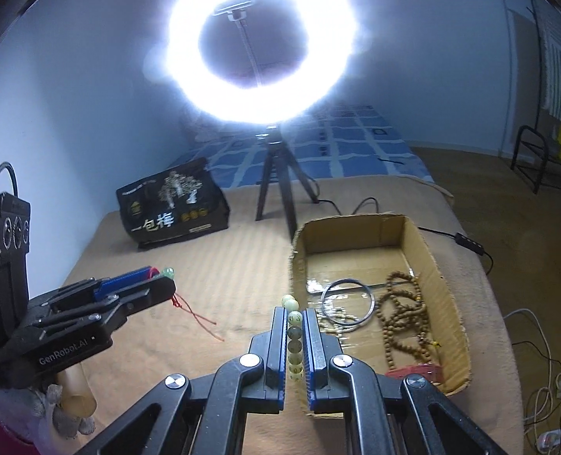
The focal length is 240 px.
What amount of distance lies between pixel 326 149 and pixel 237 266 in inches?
21.46

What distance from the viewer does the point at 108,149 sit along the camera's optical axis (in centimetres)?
67.4

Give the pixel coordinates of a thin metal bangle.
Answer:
(349, 302)

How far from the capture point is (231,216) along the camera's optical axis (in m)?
0.524

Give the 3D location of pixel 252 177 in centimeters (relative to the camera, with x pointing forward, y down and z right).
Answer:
(69.1, -14.8, -8.1)

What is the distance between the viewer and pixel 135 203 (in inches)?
17.75

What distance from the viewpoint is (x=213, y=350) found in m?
0.282

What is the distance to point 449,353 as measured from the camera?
18.6cm

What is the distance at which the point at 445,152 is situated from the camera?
1379 mm

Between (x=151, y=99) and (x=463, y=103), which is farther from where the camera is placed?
(x=463, y=103)

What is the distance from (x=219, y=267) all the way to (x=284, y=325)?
1.065 ft

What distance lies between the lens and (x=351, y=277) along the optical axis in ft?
1.066

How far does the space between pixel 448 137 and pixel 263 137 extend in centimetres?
168.1

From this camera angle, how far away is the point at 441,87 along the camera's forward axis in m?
1.144

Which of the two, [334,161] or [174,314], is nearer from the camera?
[174,314]

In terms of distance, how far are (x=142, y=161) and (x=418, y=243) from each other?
1.002m

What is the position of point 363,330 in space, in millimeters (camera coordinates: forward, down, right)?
(262, 124, 101)

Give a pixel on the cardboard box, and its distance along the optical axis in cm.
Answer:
[417,238], 29.3 cm

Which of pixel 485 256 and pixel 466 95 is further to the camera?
pixel 466 95
